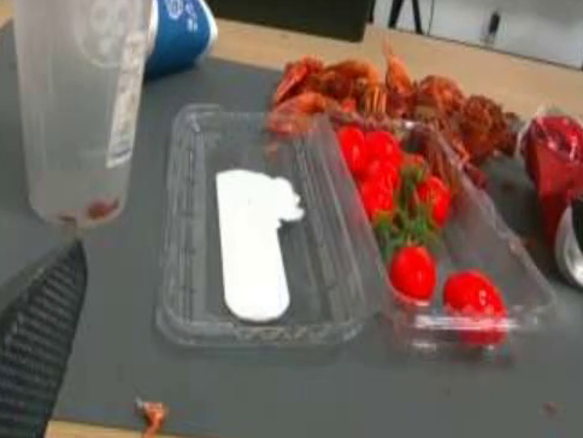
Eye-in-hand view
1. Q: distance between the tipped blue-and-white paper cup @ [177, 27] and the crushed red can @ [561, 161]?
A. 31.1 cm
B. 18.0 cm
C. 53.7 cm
A.
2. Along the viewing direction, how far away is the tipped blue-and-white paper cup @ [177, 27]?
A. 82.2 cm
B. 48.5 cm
B.
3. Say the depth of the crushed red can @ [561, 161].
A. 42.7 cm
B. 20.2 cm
A.
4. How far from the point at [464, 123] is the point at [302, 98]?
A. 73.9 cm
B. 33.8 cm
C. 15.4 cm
C.
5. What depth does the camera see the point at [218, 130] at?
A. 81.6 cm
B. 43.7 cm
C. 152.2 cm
B.
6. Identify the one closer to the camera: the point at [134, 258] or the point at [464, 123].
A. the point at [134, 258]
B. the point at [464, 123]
A.
